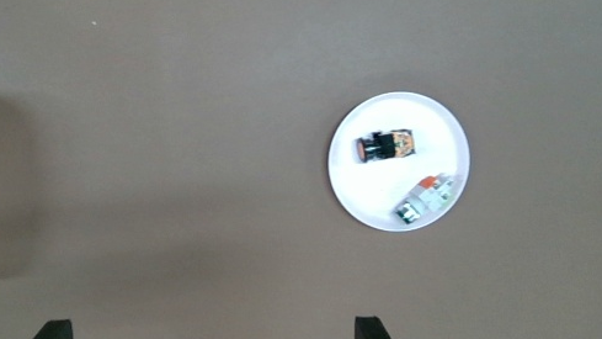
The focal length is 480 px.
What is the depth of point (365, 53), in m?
0.635
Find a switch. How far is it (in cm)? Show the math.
Position in the image: (385, 147)
Opposite edges: (357, 149), (413, 141)
Size in pixels = sqrt((413 - 357)**2 + (149 - 141)**2) = 57 px
Actual size ~ 7.3 cm
Depth = focal length * actual size / size in pixels = 480 * 7.3 / 57 = 61.5 cm
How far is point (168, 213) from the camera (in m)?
0.655
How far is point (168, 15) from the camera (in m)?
0.634
